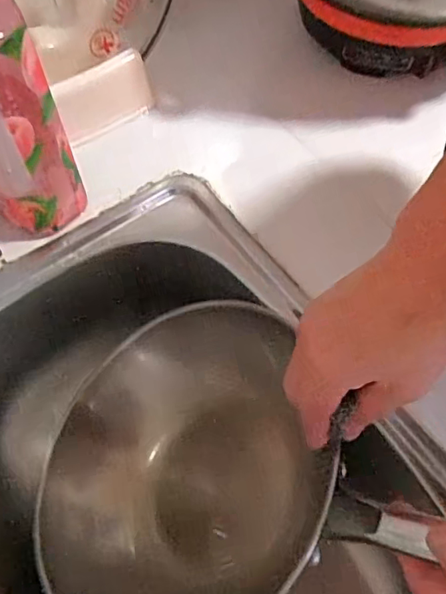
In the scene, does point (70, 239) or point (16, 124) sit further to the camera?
point (70, 239)

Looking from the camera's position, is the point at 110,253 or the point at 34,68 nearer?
the point at 34,68

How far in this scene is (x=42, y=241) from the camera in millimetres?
510

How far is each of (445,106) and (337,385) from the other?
39.1 centimetres

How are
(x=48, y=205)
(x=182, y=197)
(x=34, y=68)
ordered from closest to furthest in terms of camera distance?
(x=34, y=68) < (x=48, y=205) < (x=182, y=197)

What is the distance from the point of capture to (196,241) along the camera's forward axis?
20.37 inches

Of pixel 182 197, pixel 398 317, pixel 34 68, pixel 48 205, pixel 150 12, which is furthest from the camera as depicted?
pixel 150 12

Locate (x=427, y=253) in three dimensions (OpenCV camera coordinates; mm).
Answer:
(117, -25, 312)

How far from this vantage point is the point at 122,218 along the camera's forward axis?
1.705 ft

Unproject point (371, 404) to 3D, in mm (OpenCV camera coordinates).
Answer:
(94, 69, 339)

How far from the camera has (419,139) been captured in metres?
0.570

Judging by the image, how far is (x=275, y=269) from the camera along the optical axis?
0.500m

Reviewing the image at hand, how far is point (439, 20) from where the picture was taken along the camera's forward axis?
51.1 cm

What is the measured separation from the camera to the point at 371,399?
337 mm

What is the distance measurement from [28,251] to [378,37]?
40.5 cm

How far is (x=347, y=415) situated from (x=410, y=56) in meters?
0.415

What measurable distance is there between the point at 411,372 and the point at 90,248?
31.9 centimetres

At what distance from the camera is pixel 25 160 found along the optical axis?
1.384ft

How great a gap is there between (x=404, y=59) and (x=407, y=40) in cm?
4.4

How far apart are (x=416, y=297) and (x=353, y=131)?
336mm

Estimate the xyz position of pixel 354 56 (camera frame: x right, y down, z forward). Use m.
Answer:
(0.143, -0.263, 0.596)

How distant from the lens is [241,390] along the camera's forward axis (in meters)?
0.576

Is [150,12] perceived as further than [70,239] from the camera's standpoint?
Yes
